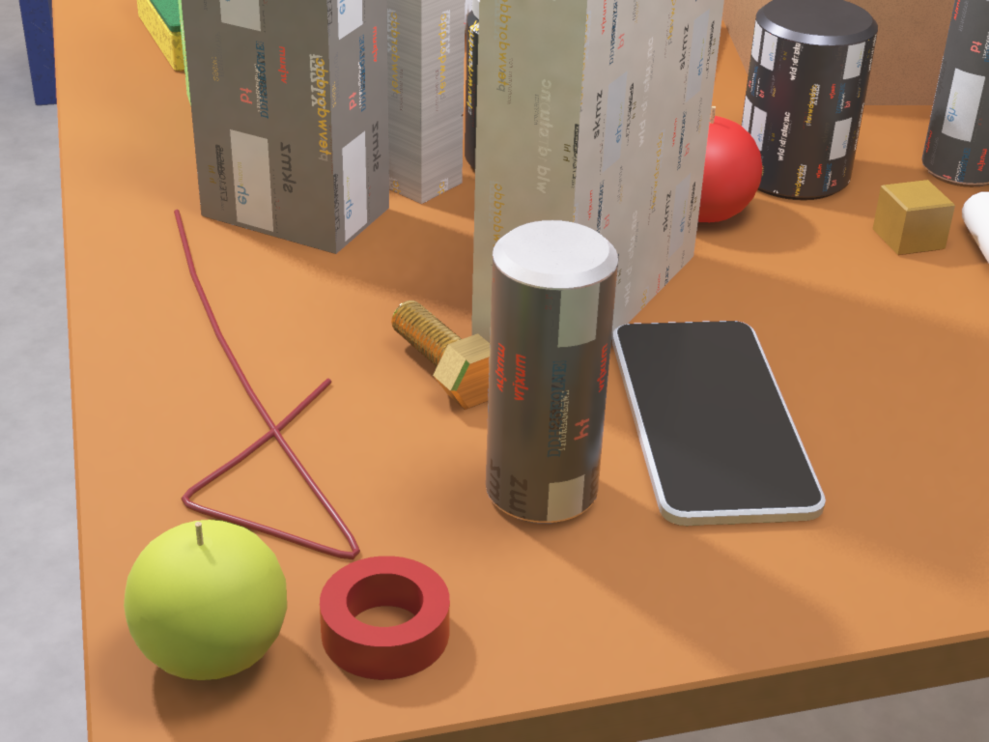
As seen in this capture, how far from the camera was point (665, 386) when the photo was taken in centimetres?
77.6

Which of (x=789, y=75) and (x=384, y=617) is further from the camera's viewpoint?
(x=789, y=75)

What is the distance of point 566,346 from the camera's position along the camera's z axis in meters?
0.64

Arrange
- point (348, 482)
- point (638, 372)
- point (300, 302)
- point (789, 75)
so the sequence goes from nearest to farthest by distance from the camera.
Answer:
point (348, 482)
point (638, 372)
point (300, 302)
point (789, 75)

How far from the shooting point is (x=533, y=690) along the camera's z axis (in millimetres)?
614

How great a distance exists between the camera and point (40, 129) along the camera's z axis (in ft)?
9.96

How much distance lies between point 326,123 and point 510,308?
0.840ft

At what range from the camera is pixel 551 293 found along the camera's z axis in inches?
24.50

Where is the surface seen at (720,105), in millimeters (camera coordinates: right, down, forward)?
(160, -188, 1074)

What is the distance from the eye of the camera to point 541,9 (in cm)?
67.8

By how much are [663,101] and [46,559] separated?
1454 mm

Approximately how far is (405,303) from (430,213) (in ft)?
0.48

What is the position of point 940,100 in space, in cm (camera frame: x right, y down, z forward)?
(28.4, -17.2, 96.6)

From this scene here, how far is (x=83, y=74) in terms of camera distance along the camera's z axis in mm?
1087

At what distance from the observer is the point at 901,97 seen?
1.08 m

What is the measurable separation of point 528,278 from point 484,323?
167mm

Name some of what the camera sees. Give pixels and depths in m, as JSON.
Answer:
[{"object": "cube", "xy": [913, 217], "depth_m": 0.894}, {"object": "phone", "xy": [714, 425], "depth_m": 0.750}]

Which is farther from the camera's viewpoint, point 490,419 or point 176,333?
point 176,333
